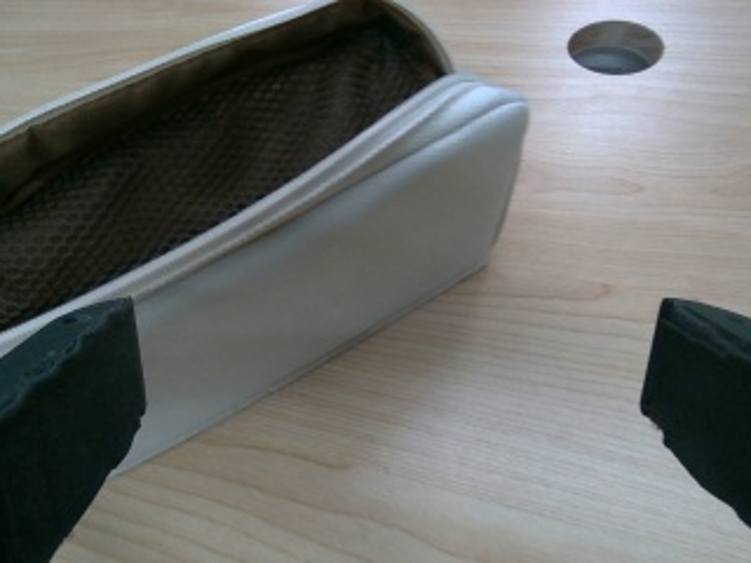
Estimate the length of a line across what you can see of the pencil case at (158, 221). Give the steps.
Actual size ≈ 12.1 cm
Opposite edges: (89, 89), (253, 400)
Apparent size = √((253 - 89)² + (400 - 89)²) = 352 px
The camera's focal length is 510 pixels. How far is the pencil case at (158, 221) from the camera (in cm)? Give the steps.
Depth = focal length × actual size / apparent size = 510 × 12.1 / 352 = 17.5 cm
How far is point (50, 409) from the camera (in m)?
0.065
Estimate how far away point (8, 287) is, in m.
0.160
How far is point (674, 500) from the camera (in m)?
0.166
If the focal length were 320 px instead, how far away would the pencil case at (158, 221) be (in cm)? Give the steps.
Depth = focal length × actual size / apparent size = 320 × 12.1 / 352 = 11.0 cm
